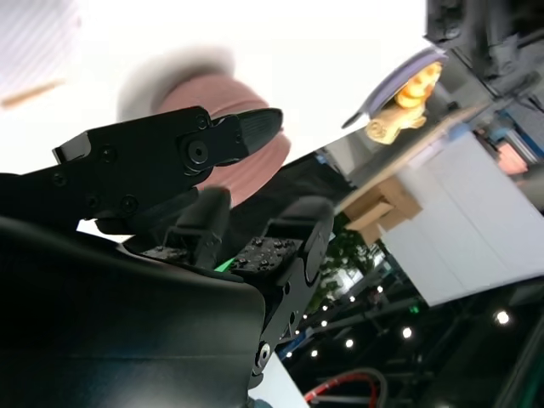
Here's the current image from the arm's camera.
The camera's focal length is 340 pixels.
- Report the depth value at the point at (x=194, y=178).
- 0.098 metres
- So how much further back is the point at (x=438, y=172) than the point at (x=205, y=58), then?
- 1.725 metres
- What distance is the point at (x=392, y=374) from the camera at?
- 3.613 metres
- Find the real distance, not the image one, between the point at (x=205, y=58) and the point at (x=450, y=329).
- 4.221 metres
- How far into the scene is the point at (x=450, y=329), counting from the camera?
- 3.698 metres
